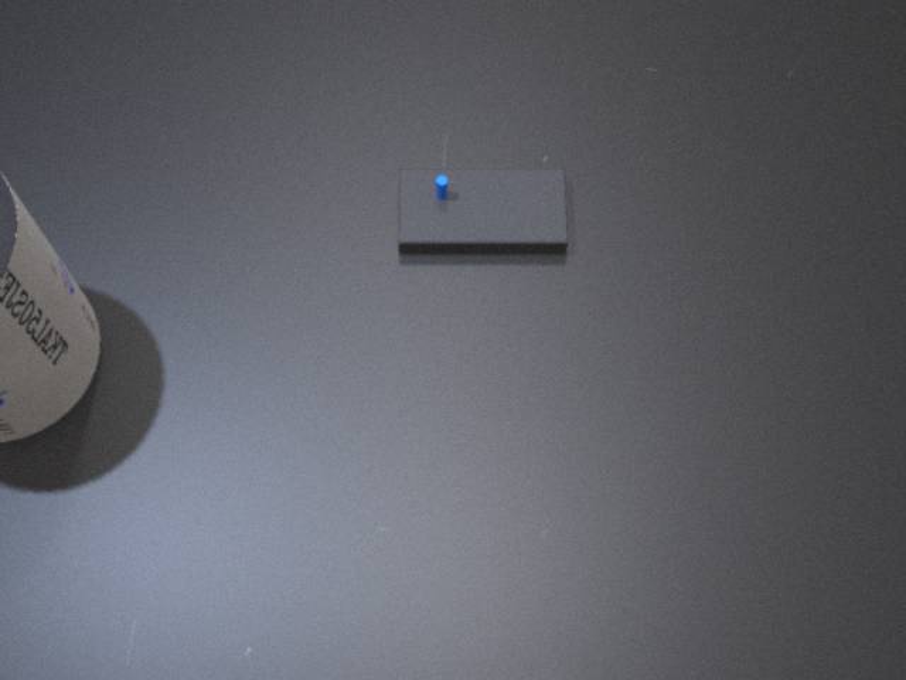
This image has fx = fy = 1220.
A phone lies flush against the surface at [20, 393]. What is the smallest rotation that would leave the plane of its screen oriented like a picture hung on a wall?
0°.
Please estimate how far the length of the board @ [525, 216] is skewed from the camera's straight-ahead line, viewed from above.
88°.
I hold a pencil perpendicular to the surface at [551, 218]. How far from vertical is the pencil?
0°.
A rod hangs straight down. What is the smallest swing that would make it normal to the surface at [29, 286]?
90°.
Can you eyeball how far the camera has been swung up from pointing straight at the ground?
22°.
